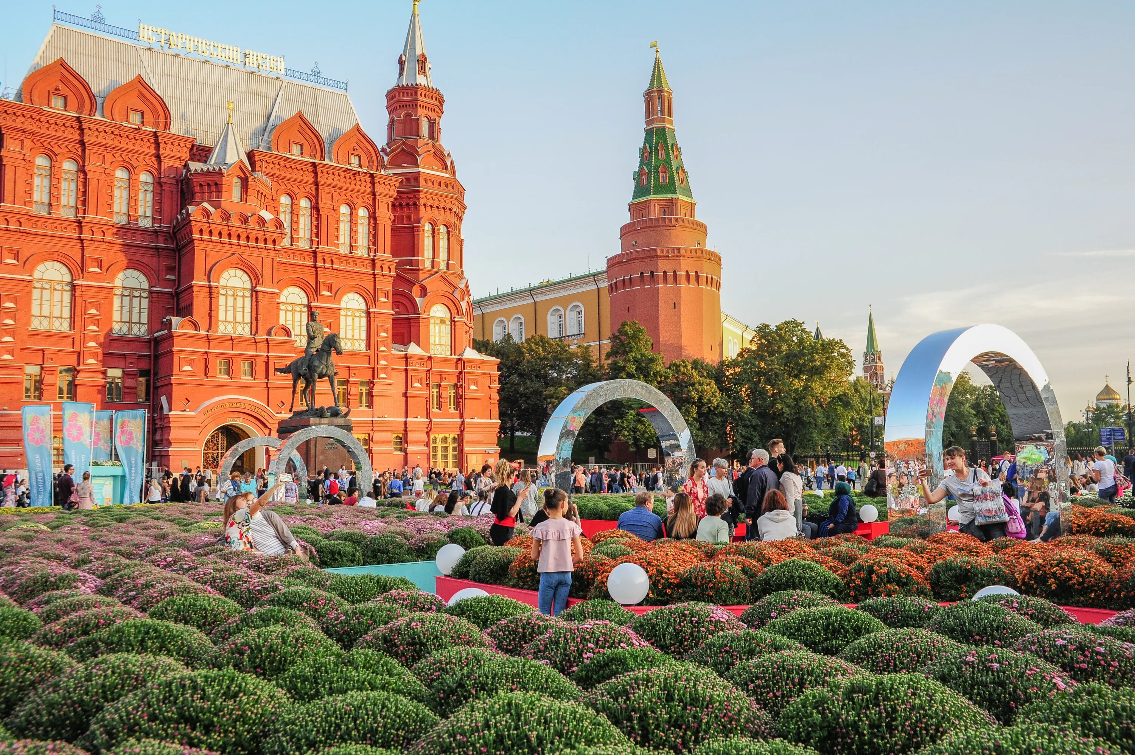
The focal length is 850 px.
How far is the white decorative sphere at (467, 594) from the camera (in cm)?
708.2
